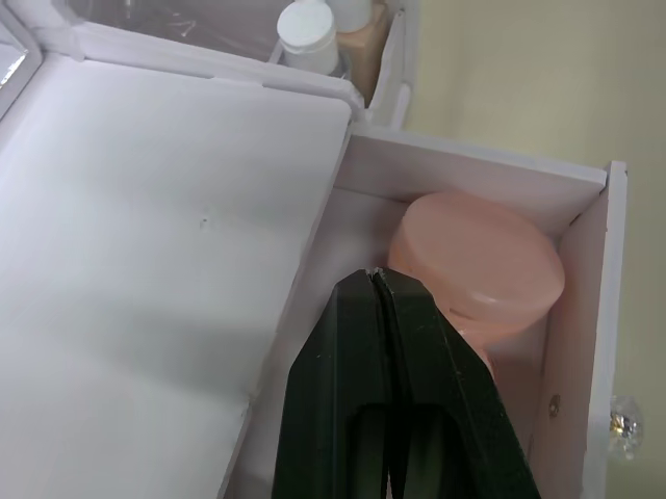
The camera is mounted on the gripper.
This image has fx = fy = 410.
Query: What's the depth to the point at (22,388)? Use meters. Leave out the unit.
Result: 0.116
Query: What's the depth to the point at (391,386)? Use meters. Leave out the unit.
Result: 0.061
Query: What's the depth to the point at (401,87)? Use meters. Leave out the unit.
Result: 0.258
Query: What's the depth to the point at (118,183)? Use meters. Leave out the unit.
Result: 0.140
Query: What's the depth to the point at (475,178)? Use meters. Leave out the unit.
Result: 0.143
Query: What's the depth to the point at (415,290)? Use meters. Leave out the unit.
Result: 0.077
